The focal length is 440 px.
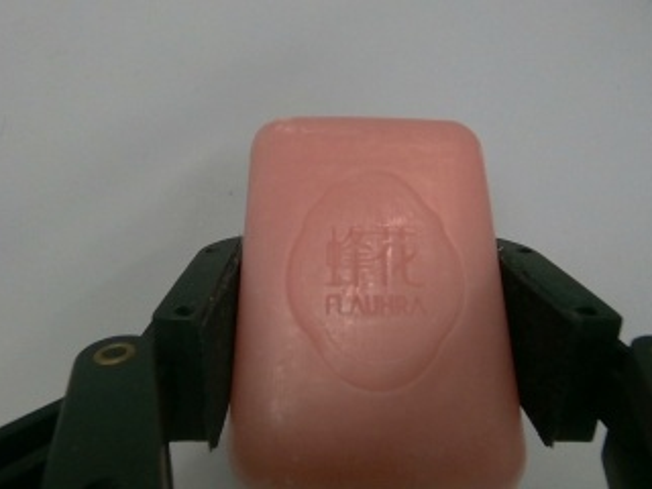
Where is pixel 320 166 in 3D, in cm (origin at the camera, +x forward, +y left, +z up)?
(8.0, 0.1, 1.4)

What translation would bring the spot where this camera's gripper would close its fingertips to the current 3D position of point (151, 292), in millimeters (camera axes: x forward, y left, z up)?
(12, 57, -6)

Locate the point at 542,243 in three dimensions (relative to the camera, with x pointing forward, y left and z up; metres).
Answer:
(0.137, -0.066, 0.000)

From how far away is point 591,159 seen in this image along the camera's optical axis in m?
0.149

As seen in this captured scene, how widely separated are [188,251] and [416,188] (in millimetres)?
78

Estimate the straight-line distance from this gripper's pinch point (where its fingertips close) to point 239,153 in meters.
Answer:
0.060

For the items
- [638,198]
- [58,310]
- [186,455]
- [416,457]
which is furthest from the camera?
[638,198]

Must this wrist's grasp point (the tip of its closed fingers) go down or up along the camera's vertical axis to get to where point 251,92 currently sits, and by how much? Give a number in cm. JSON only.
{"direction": "up", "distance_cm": 6.1}

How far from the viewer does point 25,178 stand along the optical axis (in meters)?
0.137

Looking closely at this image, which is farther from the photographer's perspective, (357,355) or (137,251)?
(137,251)

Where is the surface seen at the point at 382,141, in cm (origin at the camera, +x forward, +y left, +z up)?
(8.2, -1.0, 1.9)

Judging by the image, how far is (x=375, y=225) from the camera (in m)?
0.076

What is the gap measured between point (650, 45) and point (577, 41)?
2.8 cm

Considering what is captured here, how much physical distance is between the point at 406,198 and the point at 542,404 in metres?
0.041

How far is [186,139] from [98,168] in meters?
0.029

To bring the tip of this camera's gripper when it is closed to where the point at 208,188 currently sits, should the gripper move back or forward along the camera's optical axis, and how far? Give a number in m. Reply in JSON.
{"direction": "forward", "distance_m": 0.025}

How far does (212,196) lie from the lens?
0.138 metres

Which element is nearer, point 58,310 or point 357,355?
point 357,355

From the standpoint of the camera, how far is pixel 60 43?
0.520ft

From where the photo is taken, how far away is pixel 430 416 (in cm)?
6.7

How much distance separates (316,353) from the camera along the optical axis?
0.228 ft

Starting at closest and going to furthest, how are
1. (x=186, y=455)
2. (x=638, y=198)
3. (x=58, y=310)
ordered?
(x=186, y=455) < (x=58, y=310) < (x=638, y=198)

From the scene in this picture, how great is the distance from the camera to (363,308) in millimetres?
71

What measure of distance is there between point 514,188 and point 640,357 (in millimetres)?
89

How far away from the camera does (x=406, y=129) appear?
0.083m

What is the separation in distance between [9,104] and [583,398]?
0.599 feet
